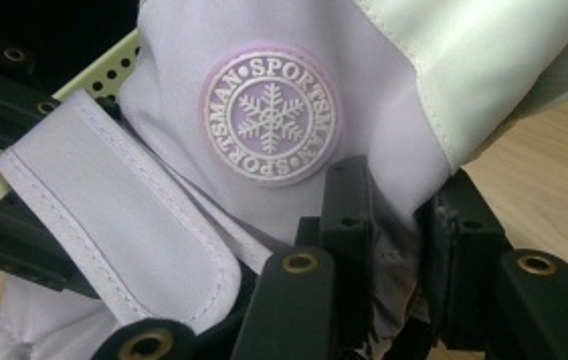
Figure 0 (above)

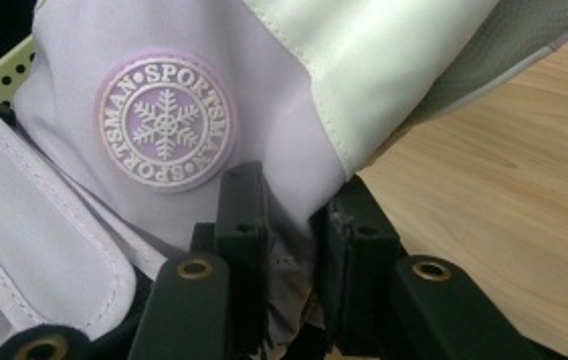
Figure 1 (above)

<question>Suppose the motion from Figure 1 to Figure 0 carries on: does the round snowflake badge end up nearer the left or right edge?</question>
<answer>right</answer>
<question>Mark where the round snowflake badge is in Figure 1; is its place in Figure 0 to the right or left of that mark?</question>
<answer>right</answer>
